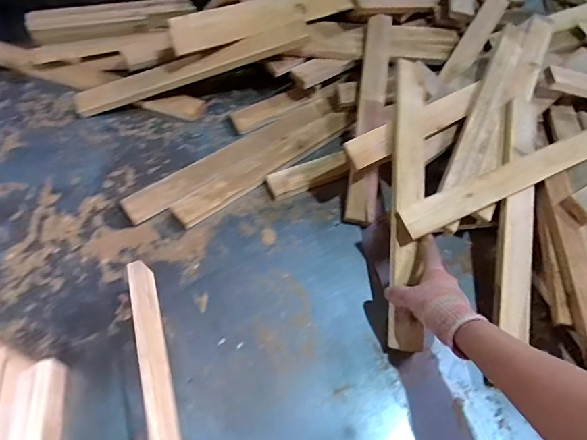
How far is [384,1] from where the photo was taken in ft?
3.71

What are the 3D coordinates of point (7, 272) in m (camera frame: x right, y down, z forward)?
(-0.446, 0.083, 0.674)

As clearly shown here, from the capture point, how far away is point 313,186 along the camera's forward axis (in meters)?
0.79

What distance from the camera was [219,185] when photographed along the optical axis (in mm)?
763

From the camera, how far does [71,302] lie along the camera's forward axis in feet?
2.13

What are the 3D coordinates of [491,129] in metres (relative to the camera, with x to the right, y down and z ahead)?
(0.366, -0.166, 0.732)

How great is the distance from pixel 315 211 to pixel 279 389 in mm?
320

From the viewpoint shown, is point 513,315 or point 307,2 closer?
point 513,315

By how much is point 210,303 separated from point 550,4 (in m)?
1.37

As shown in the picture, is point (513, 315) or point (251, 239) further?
point (251, 239)

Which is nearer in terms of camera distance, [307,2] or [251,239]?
[251,239]

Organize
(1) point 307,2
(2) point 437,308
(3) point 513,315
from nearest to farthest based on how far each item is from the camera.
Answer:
1. (2) point 437,308
2. (3) point 513,315
3. (1) point 307,2

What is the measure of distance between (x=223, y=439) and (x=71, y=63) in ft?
2.65

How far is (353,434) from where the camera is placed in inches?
22.02

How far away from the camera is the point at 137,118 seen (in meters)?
0.88

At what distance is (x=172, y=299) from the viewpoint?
65.1cm

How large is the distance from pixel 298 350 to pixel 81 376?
30.1 cm

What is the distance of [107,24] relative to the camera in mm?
1387

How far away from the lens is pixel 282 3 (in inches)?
34.87

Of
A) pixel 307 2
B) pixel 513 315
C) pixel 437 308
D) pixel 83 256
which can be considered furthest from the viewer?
pixel 307 2

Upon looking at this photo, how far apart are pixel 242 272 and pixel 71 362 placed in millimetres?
267

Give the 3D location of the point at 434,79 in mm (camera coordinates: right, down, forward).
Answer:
(307, -304, 867)

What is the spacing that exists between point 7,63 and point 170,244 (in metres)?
0.58
